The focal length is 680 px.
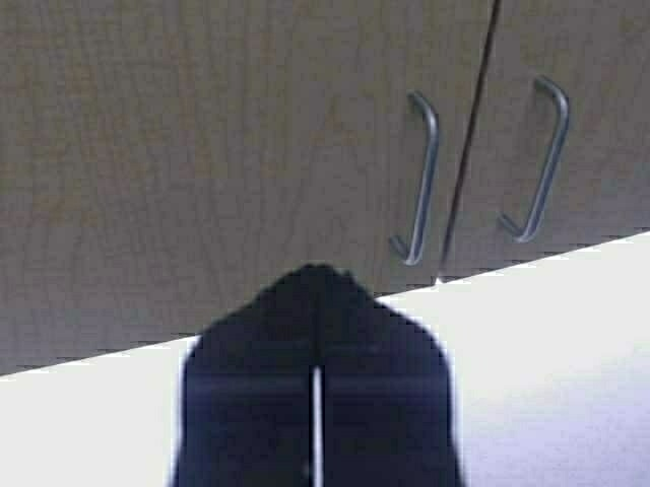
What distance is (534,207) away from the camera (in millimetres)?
422

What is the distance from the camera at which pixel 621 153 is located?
1.473ft

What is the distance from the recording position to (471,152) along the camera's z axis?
0.398 meters

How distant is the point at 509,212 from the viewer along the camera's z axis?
17.45 inches

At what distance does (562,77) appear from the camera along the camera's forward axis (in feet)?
1.261

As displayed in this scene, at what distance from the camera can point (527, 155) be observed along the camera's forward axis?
0.416 meters

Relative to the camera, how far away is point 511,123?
1.291ft

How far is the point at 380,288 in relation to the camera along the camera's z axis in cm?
44.5
